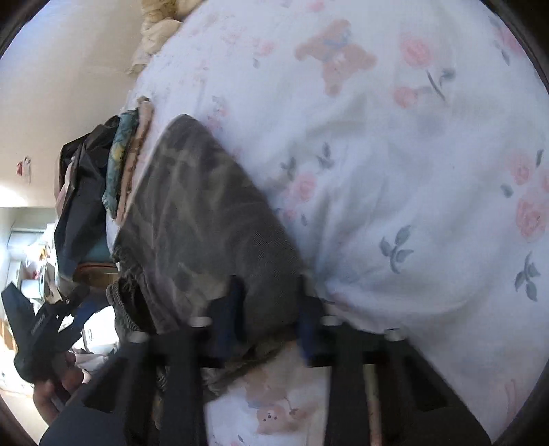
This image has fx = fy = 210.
Input: Which is nearer to us in this shot, the spot at (443,273) or the spot at (211,233)?
A: the spot at (443,273)
B: the spot at (211,233)
Output: A: the spot at (443,273)
Input: What's the depth of the spot at (88,181) in this frame?
A: 659 millimeters
B: 184 millimeters
C: 349 millimeters
D: 98 millimeters
Output: A: 659 millimeters
Input: Find the distance between the spot at (346,117) and the camera.
A: 110 millimeters
B: 61 millimeters
C: 198 millimeters
D: 34 millimeters
Output: A: 110 millimeters
Input: Depth to the pants at (206,213), please.
A: 148 millimeters
B: 212 millimeters
Output: A: 148 millimeters
